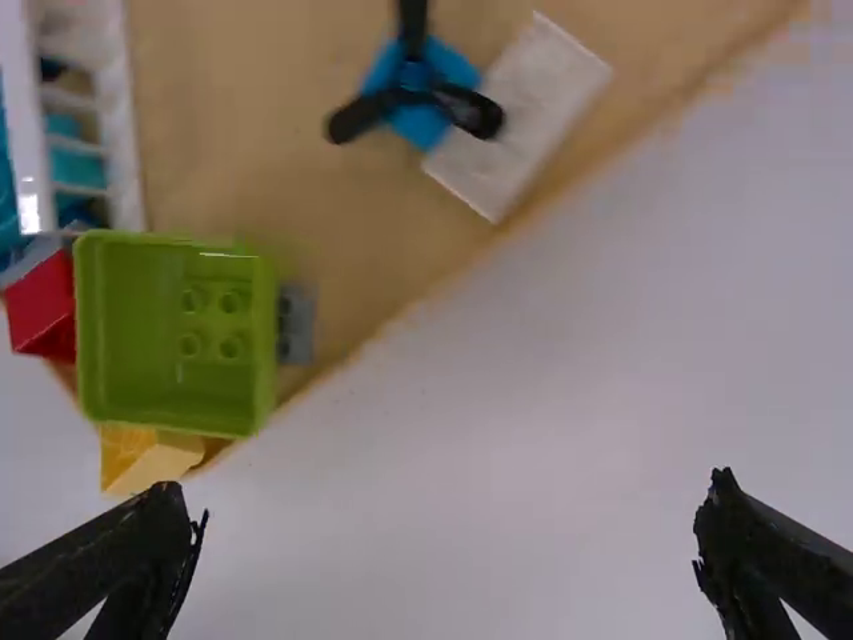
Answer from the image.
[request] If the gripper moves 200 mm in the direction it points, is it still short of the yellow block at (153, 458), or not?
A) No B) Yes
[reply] A
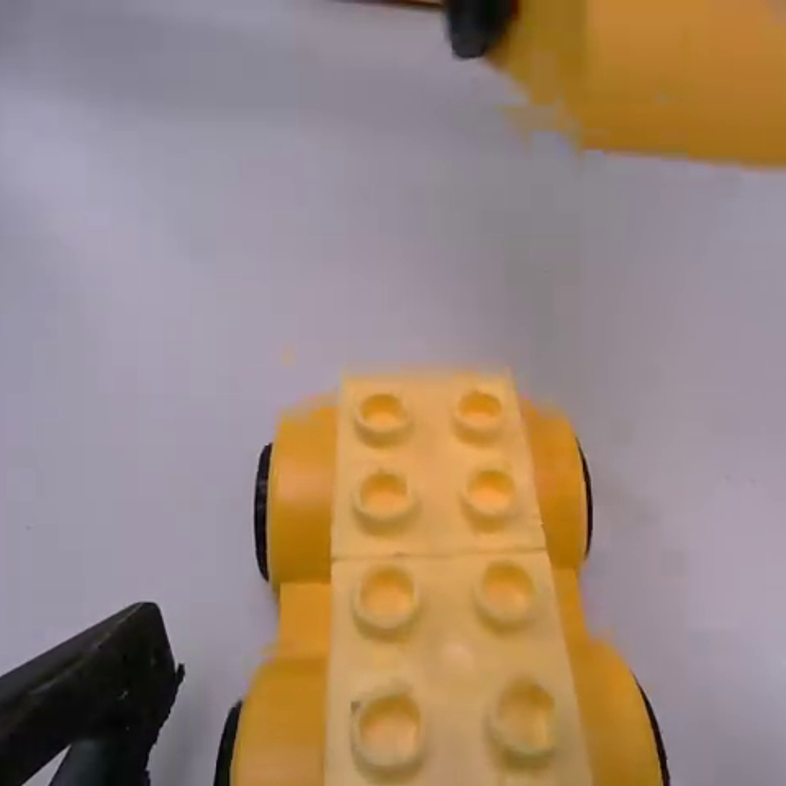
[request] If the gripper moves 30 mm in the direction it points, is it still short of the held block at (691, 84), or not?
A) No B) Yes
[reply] A
